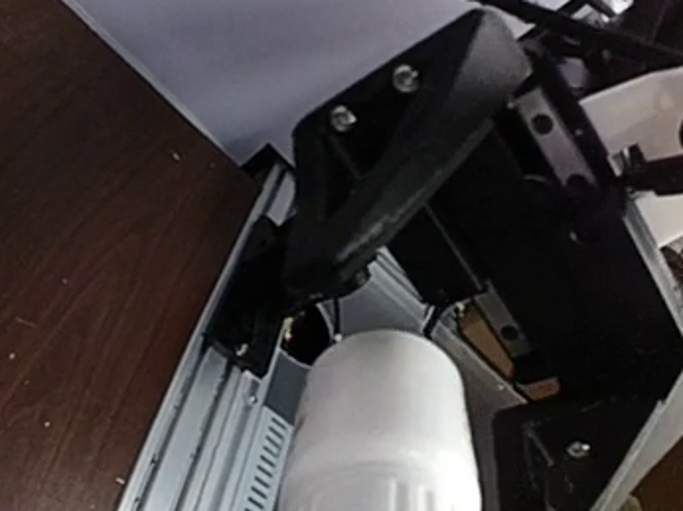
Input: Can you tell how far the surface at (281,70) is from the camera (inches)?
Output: Maybe 29.5 in.
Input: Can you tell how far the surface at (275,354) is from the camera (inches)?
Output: Maybe 25.4 in.
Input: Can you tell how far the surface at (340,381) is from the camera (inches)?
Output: Maybe 4.6 in.
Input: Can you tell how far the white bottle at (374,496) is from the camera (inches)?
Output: Maybe 3.4 in.
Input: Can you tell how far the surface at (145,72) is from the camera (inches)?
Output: Maybe 30.3 in.
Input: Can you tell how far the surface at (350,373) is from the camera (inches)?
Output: Maybe 4.6 in.
